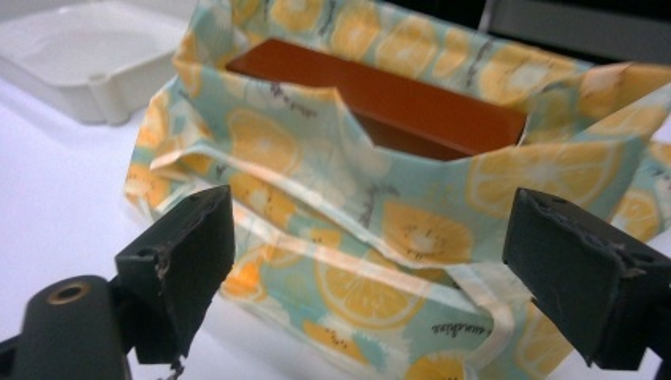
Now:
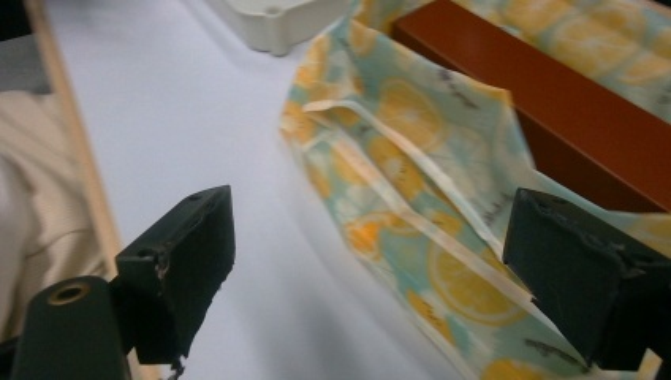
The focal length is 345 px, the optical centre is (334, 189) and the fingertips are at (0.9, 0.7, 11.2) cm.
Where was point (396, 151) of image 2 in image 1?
[258, 182]
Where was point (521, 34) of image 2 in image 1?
[350, 58]
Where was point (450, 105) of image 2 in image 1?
[293, 120]
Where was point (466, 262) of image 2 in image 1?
[354, 269]
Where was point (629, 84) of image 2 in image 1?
[441, 77]
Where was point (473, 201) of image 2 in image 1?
[346, 208]
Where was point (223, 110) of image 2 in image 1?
[54, 192]
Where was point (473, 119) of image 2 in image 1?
[319, 127]
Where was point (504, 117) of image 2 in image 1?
[339, 113]
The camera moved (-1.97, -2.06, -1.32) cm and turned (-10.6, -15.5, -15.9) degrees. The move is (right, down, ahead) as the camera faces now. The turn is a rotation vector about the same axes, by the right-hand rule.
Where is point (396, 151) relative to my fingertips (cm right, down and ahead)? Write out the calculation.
Same point in image 1: (258, 182)
Lens distortion: small
Corrected for the turn = (258, 182) rotated by (10.6, 15.5, 15.9) degrees = (365, 111)
Shift in y = 111 - 151 = -40 px
Pixels from centre = 111 - 189 = -78 px
Depth = (focal length × move down - pixels from centre × move ahead) / shift = (345 × (-2.06) - (-78) × (-1.32)) / (-40) = (-710.7 - 102.96) / (-40) = -813.66 / (-40) = 20.3 cm
Right of the camera = (x - centre x) × depth / focal length = (396 - 334) × 20.3 / 345 = 3.6 cm
Down from the camera = (y - centre y) × depth / focal length = (151 - 189) × 20.3 / 345 = -2.2 cm
Offset = (right, down, depth) - fingertips = (3.6, -2.2, 20.3) - (0.9, 0.7, 11.2) = (2.7, -2.9, 9.1) cm
Would the fingertips close on that exact spot? no
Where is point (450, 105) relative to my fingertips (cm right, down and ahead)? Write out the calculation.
Same point in image 1: (293, 120)
Lens distortion: small
Corrected for the turn = (293, 120) rotated by (10.6, 15.5, 15.9) degrees = (418, 53)
Shift in y = 53 - 105 = -52 px
Pixels from centre = 53 - 189 = -136 px
Depth = (focal length × move down - pixels from centre × move ahead) / shift = (345 × (-2.06) - (-136) × (-1.32)) / (-52) = (-710.7 - 179.52) / (-52) = -890.22 / (-52) = 17.1 cm
Right of the camera = (x - centre x) × depth / focal length = (450 - 334) × 17.1 / 345 = 5.7 cm
Down from the camera = (y - centre y) × depth / focal length = (105 - 189) × 17.1 / 345 = -4.2 cm
Offset = (right, down, depth) - fingertips = (5.7, -4.2, 17.1) - (0.9, 0.7, 11.2) = (4.8, -4.9, 5.9) cm
Would the fingertips close on that exact spot? no
